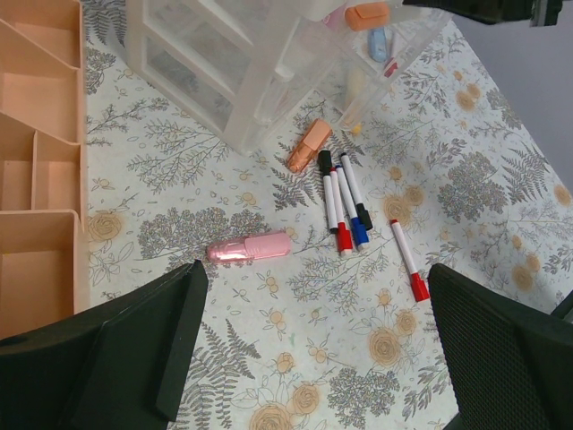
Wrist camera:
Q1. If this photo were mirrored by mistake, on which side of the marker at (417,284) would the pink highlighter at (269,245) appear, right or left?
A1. right

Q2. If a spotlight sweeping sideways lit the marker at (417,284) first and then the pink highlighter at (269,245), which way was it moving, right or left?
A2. left

